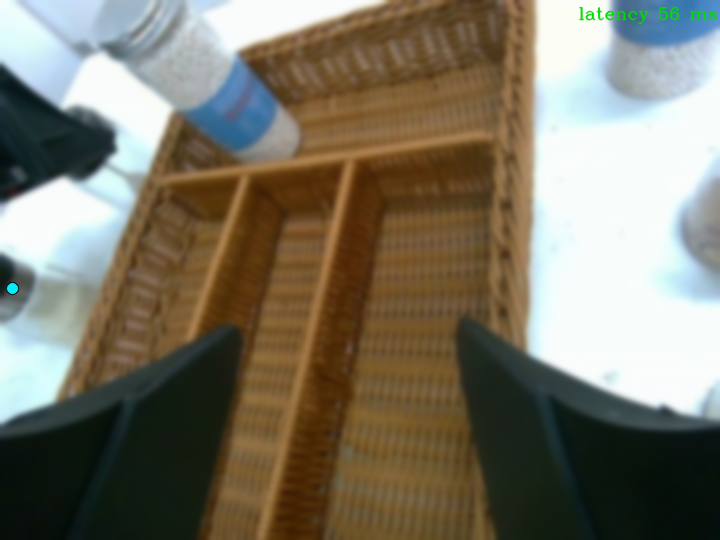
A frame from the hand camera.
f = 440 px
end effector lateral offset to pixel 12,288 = Left 26 cm
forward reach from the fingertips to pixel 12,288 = 13 cm
